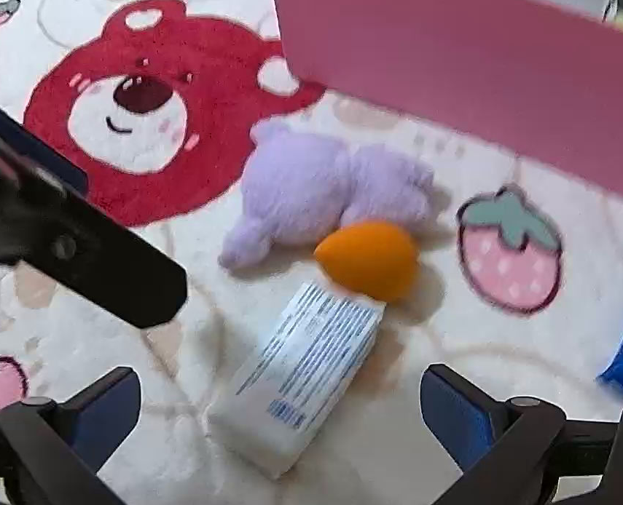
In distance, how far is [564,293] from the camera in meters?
0.264

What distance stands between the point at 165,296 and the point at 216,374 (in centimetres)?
12.2

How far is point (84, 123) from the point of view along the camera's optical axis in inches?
14.60

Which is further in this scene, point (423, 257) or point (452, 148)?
point (452, 148)

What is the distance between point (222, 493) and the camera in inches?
8.49

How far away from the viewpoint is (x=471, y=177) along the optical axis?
316 millimetres

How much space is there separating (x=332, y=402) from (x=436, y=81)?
20.1 cm

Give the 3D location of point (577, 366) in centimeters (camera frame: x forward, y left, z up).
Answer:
(24.0, -13.1, -5.5)

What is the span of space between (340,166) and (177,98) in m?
0.157

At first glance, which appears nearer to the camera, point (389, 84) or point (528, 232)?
point (528, 232)

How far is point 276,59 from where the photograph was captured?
0.397 meters

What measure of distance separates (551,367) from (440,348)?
57 mm

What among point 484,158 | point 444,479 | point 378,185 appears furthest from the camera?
point 484,158

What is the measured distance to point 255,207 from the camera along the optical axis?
0.926 ft

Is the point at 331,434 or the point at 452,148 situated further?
the point at 452,148

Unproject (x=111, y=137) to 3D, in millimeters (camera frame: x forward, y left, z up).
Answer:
(360, 140, 81)

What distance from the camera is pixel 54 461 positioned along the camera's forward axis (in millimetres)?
68

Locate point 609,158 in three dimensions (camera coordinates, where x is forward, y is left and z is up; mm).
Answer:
(282, -176, 55)

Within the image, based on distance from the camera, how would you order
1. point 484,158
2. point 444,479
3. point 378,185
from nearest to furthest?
point 444,479
point 378,185
point 484,158

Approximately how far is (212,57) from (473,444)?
373 mm

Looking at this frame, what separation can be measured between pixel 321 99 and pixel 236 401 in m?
0.226

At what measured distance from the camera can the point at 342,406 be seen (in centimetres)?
23.9

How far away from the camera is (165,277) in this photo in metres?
0.138
